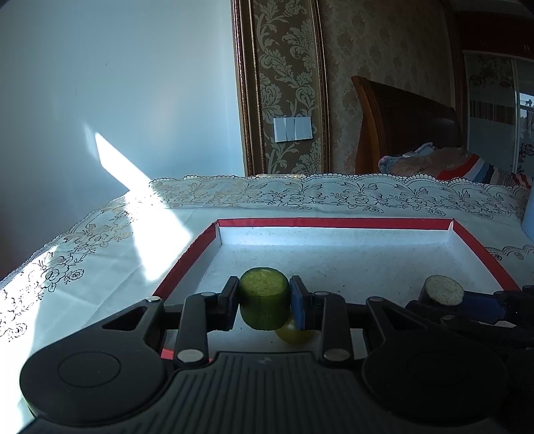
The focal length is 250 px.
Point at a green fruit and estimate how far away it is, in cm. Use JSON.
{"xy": [264, 292], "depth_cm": 13.5}
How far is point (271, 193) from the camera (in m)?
0.495
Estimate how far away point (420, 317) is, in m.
0.074
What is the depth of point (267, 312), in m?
0.134
